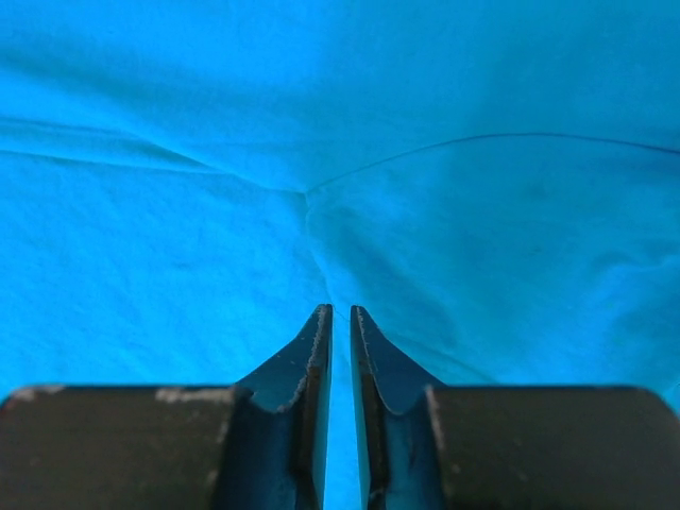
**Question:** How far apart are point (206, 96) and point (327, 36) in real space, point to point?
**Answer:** Straight line: 2.1 inches.

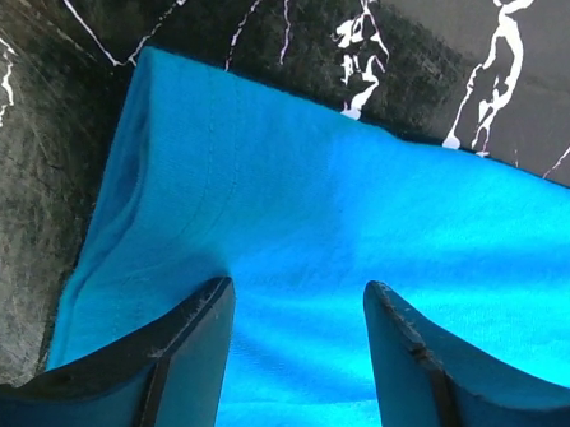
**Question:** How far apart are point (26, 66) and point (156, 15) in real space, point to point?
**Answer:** Straight line: 1.2 inches.

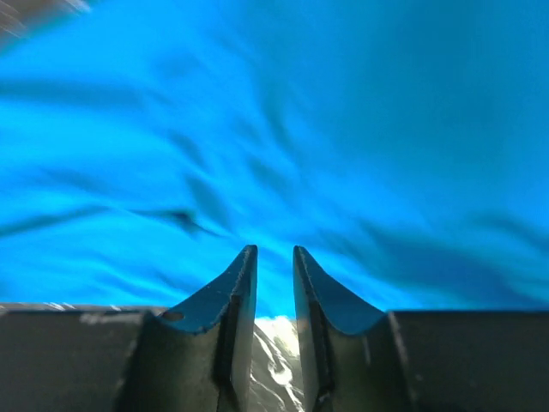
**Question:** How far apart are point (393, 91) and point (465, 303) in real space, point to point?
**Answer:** Straight line: 5.3 inches.

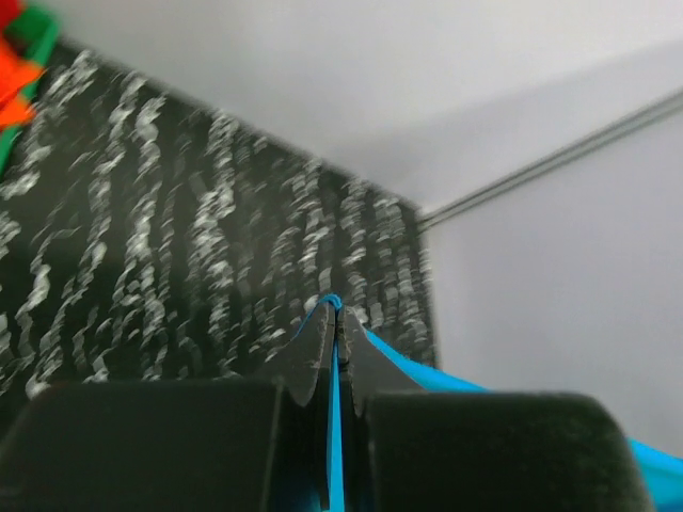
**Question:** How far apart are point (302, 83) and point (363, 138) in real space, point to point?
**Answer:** Straight line: 7.6 inches.

